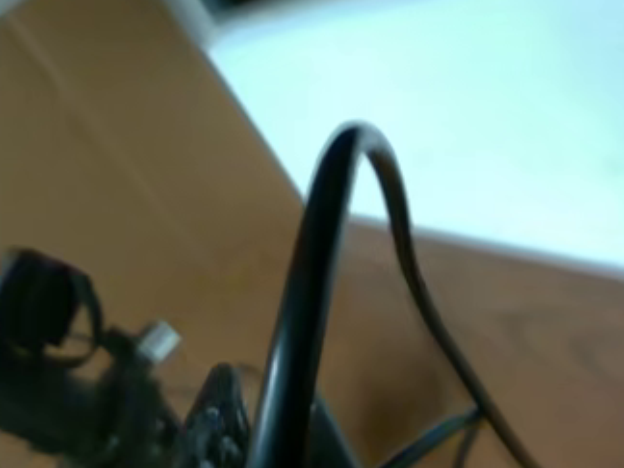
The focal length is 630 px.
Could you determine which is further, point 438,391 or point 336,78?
point 336,78

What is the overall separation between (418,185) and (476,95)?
0.720 feet

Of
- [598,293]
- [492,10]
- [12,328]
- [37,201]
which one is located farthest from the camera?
[37,201]

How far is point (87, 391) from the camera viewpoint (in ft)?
1.476

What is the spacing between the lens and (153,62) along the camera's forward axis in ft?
3.199

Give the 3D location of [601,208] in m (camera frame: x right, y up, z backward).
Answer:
(0.286, 0.027, -0.656)

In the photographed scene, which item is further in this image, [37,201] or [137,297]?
[137,297]

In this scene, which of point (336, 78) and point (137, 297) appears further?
point (137, 297)

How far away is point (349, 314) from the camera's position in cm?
84.4

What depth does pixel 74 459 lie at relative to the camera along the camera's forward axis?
0.445 meters

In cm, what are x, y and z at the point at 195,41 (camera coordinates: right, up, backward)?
(-19.4, 32.1, -100.6)

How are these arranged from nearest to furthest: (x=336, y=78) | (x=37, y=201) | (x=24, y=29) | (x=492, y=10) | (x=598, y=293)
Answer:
(x=492, y=10), (x=598, y=293), (x=336, y=78), (x=24, y=29), (x=37, y=201)

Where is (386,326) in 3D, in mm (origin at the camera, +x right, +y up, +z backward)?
(88, -112, -792)

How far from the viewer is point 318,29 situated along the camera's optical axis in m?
0.760

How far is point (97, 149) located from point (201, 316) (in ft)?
1.052

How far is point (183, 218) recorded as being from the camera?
106.3 cm

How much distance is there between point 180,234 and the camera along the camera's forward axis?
1067mm

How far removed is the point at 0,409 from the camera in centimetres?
41.2

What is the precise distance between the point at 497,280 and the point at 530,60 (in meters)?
0.275

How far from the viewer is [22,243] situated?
0.927 metres

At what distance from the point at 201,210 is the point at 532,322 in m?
0.591

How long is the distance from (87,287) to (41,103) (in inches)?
21.42

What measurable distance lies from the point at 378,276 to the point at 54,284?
508 millimetres
